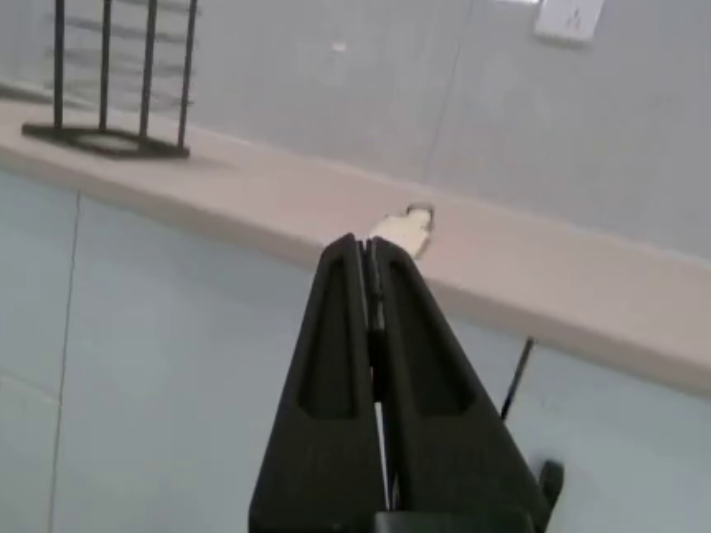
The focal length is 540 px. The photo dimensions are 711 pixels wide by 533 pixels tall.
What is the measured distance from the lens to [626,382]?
14.35 inches

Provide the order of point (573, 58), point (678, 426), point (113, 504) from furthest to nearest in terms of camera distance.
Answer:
point (573, 58), point (113, 504), point (678, 426)

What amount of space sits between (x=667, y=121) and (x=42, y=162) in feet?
2.703

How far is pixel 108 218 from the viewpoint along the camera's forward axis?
18.79 inches

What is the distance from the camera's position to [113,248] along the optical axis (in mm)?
486

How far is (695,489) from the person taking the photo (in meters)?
0.371

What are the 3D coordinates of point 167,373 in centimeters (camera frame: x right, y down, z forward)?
(-18.0, 10.2, 50.4)

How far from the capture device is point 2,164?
1.662 feet

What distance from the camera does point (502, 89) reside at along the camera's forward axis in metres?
0.869

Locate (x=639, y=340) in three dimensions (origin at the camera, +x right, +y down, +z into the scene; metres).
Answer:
(0.184, 0.048, 0.360)

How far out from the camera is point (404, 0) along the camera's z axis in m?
0.880

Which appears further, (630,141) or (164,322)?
(630,141)

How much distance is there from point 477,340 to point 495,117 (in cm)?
58.9

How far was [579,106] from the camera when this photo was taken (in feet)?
2.760

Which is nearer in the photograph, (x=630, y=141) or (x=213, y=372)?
(x=213, y=372)

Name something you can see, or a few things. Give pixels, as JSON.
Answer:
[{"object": "rack", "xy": [116, 61]}, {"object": "counter", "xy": [627, 301]}, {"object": "knife", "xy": [413, 220]}]

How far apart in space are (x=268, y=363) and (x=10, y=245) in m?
0.313

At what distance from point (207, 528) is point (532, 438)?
0.349 meters
